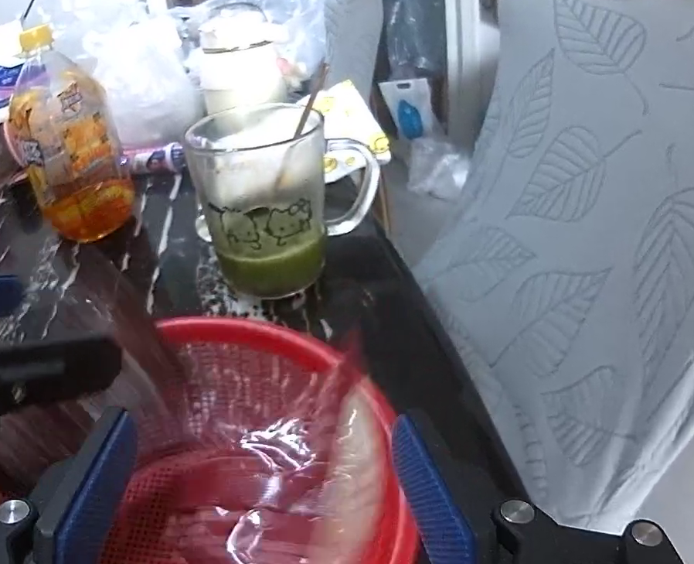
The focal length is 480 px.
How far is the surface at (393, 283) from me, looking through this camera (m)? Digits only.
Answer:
0.32
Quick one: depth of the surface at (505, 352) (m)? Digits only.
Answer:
0.48
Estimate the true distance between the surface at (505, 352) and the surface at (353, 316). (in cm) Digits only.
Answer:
25
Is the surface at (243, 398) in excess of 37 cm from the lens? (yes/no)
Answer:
No.
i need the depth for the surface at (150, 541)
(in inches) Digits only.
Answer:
7
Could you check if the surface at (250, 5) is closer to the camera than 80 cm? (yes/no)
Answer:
Yes.
